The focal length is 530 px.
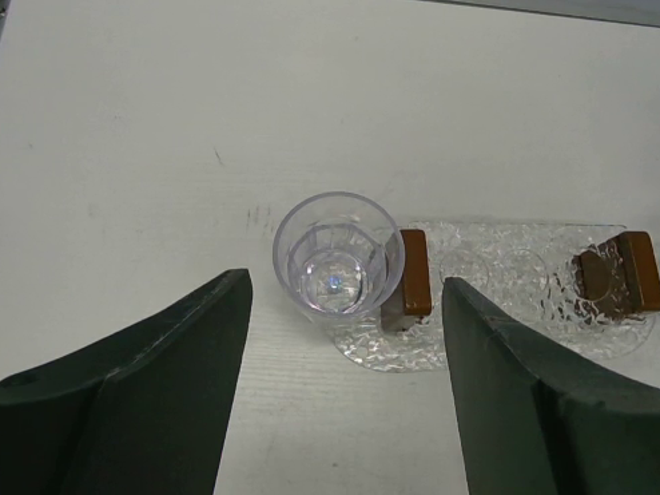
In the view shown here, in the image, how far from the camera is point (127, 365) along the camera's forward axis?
0.08 m

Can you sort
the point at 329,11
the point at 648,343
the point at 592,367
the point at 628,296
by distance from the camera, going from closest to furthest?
the point at 592,367, the point at 628,296, the point at 648,343, the point at 329,11

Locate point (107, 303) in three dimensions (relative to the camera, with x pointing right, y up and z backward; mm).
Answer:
(-165, -41, -403)

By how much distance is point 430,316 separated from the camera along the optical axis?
42.0 cm

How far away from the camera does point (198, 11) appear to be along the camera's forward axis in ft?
1.60

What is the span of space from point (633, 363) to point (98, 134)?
484 mm

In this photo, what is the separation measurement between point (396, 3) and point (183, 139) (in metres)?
0.25

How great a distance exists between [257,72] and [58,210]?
202 millimetres

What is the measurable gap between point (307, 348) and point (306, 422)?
0.173 ft

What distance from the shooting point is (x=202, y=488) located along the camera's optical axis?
0.11 meters

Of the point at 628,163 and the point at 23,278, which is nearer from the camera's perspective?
the point at 23,278

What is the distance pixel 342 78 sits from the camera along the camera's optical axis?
18.90 inches

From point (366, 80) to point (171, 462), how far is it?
1.428 feet

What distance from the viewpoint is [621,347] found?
1.397 feet

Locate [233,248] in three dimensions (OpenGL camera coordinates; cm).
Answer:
(-7.6, 0.0, -42.4)

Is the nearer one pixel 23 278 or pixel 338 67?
pixel 23 278

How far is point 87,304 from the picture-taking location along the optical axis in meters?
0.40

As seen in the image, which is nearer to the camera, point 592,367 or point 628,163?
point 592,367

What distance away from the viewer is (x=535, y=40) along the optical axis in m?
0.52

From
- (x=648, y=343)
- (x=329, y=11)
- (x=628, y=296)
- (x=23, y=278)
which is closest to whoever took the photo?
(x=628, y=296)

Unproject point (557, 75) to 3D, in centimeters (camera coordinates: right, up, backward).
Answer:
(22.8, 17.2, -50.4)

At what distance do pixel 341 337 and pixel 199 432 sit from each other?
0.30m

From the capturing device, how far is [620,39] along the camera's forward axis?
1.726 feet
